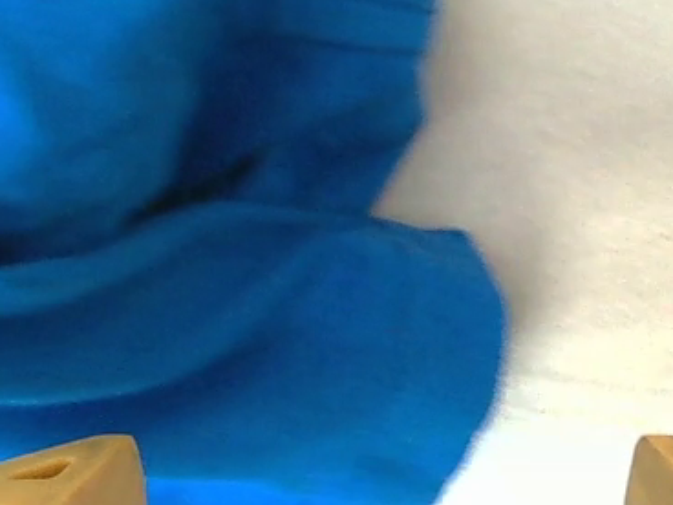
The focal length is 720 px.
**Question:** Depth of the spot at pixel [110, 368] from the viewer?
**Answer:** 10.9 centimetres

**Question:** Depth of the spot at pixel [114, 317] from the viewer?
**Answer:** 10.9 centimetres

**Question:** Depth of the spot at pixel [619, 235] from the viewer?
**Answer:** 13.5 centimetres

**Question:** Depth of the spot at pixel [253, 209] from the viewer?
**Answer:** 12.4 centimetres

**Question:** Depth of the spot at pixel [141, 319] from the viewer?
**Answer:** 11.2 centimetres

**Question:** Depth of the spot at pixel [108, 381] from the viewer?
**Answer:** 10.8 centimetres

